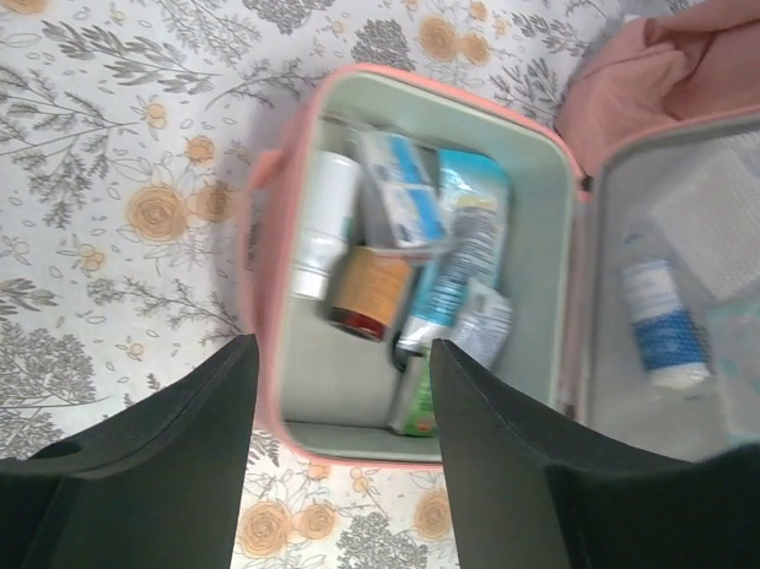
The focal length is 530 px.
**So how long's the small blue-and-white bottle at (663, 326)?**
8.3 centimetres

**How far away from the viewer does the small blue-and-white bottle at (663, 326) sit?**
33.6 centimetres

